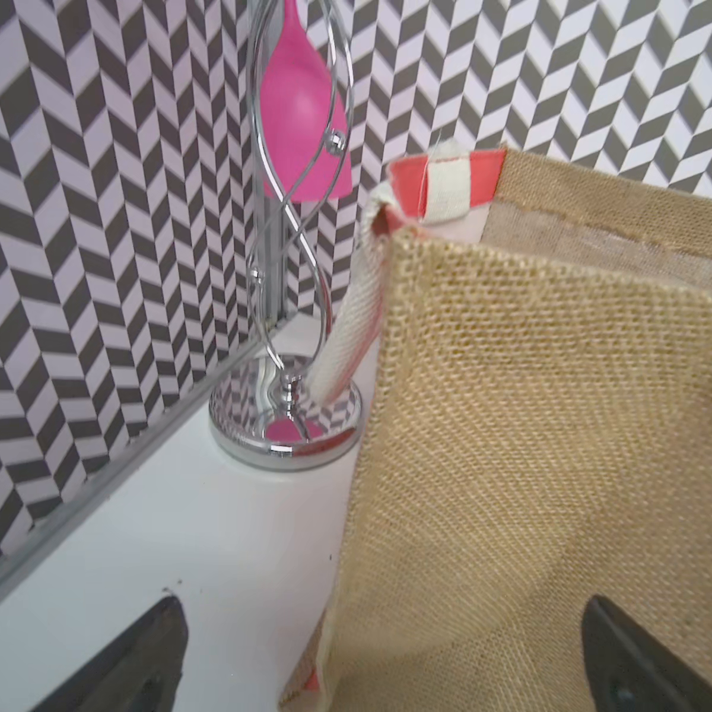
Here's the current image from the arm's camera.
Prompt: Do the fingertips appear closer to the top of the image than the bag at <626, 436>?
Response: no

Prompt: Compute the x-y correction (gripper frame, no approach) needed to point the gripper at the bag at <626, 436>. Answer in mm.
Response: 77 mm right / 22 mm up

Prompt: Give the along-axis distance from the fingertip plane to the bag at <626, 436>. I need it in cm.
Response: 3.6 cm

